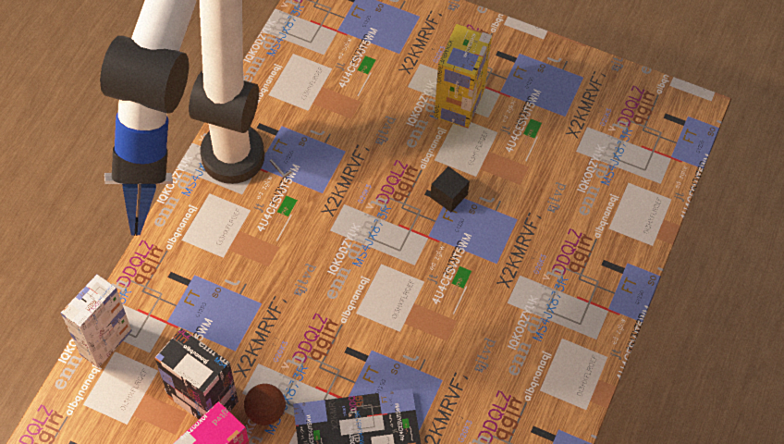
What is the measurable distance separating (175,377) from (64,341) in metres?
1.117

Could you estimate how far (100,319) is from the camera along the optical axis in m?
2.150

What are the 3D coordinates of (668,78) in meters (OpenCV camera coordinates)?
(0.518, -0.269, 2.548)

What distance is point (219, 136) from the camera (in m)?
2.328

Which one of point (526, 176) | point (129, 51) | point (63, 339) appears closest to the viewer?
point (129, 51)

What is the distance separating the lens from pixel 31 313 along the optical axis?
3.163m

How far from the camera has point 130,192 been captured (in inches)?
77.01

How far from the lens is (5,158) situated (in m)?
3.362

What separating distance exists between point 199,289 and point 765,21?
1949 millimetres

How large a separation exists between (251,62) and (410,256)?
500mm

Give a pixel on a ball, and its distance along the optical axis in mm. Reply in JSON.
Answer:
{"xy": [264, 404], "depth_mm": 2154}

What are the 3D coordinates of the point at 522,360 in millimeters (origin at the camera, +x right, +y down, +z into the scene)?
(218, 230, 2268)

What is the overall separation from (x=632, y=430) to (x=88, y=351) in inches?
53.63

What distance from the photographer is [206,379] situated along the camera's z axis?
206.4 centimetres

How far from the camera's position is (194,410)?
7.139ft

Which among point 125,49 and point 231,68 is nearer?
point 125,49

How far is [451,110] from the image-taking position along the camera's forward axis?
2.455 meters

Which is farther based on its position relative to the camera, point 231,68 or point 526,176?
point 526,176
